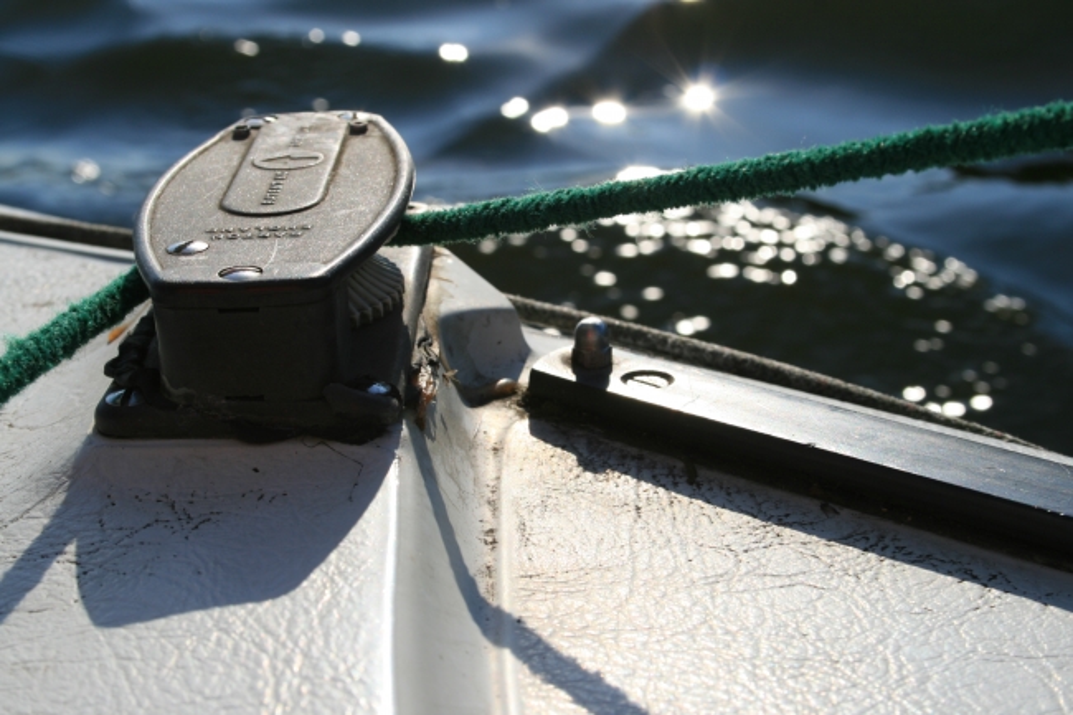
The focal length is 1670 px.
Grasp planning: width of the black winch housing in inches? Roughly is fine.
around 3 inches
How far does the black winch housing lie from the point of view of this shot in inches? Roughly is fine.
around 14 inches
